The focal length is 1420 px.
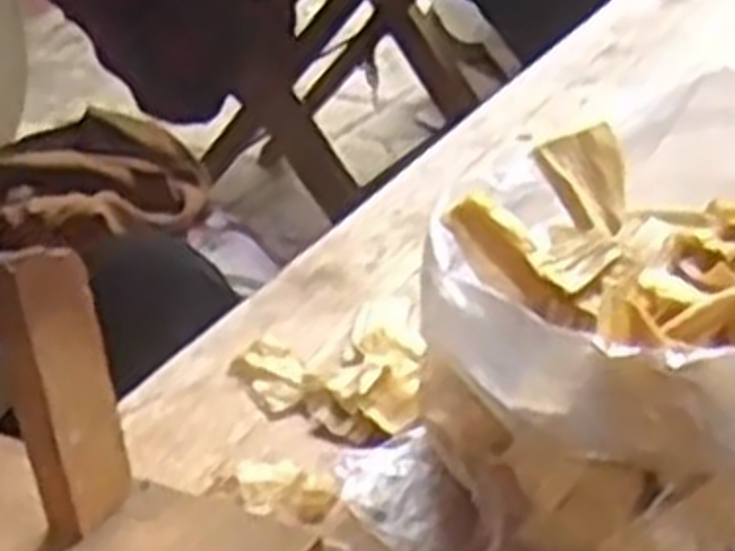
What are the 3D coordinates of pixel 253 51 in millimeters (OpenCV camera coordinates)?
(-124, -243, 1556)

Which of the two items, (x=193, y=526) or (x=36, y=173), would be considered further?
(x=36, y=173)

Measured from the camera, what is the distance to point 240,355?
25.70 inches

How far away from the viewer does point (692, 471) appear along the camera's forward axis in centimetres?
47.2

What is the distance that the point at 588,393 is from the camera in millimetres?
461

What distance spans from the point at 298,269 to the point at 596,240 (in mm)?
248

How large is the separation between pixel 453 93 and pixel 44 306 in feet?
4.780

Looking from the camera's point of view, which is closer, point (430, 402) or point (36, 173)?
point (430, 402)

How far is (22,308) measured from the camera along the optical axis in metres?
0.453

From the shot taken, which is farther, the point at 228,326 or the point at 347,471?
the point at 228,326

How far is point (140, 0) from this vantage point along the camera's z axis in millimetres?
1579

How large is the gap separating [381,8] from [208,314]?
1084mm

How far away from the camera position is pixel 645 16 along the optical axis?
3.442ft

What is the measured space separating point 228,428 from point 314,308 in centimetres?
11.2

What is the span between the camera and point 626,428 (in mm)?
462

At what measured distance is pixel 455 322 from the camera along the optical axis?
0.482 meters

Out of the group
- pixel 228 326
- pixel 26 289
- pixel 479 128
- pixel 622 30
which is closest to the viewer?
pixel 26 289

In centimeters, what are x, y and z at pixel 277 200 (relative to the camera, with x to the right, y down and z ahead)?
(-12.2, -10.0, 191.8)

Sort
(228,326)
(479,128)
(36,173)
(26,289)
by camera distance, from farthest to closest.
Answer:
(36,173)
(479,128)
(228,326)
(26,289)

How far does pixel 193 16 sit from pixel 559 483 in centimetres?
116.1

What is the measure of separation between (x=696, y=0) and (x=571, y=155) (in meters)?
0.598

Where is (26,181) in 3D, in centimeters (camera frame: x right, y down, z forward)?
(-28.1, -7.7, 117.5)

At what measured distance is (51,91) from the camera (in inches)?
97.54
